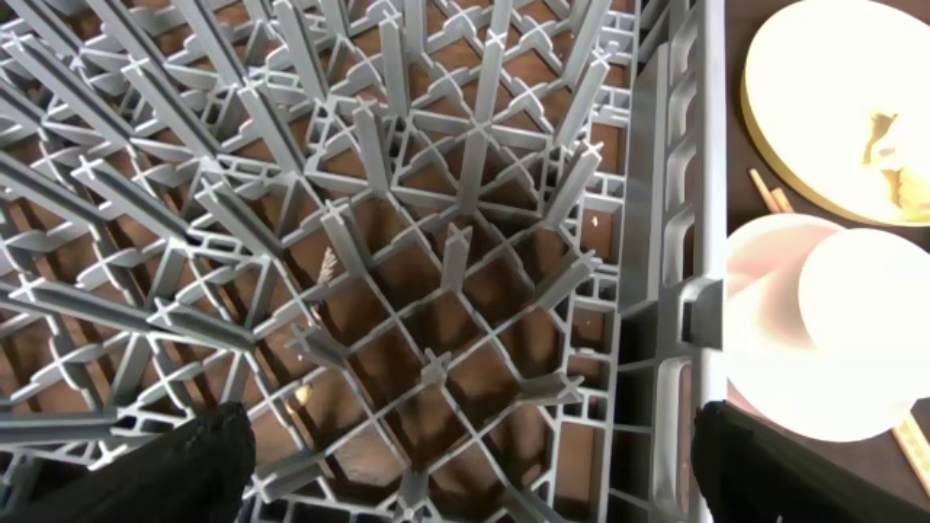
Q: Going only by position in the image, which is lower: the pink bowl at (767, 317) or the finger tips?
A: the finger tips
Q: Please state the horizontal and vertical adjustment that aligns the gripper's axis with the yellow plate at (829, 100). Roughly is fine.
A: right: 10 inches; up: 1 inch
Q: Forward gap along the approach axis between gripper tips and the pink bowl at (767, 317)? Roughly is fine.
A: 5 inches
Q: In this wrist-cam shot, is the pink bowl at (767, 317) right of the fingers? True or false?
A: true
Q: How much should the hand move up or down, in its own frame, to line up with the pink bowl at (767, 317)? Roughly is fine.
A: down: 2 inches
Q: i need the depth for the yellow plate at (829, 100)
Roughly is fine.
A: 13 inches
